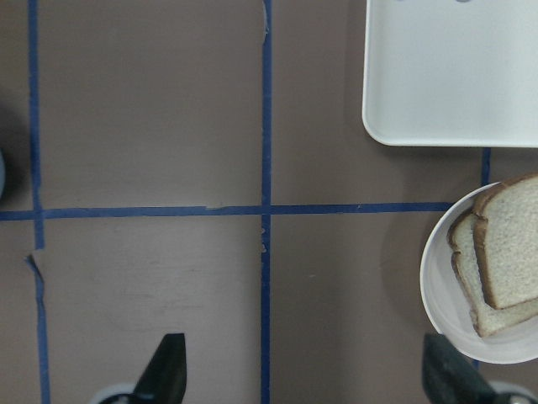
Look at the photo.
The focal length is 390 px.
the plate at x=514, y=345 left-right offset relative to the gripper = 26.1 cm to the right
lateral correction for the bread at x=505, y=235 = right
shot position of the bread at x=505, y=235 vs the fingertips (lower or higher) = higher
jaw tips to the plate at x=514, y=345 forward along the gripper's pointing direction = 26.2 cm
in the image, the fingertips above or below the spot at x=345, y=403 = above
